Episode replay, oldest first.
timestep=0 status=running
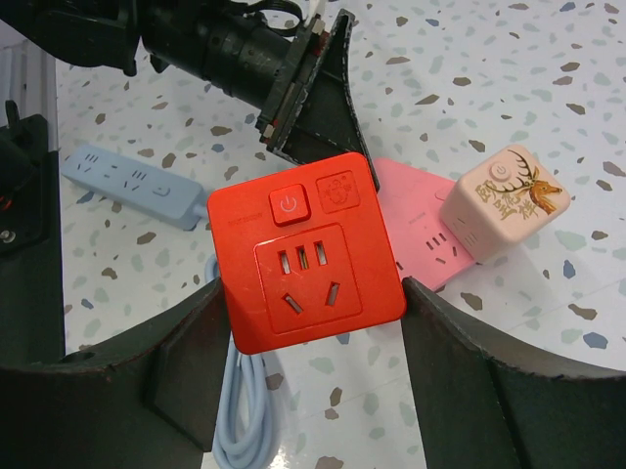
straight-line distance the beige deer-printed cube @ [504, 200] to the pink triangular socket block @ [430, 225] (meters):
0.07
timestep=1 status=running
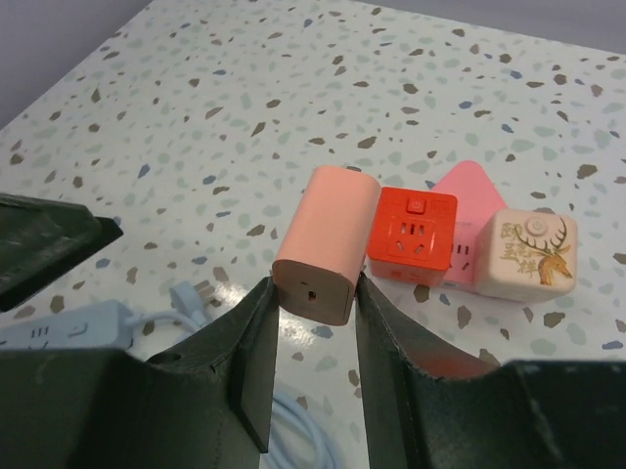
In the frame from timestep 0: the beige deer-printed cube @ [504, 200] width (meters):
0.07
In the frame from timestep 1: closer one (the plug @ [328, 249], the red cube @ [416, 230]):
plug
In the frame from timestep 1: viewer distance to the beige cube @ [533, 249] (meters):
0.26
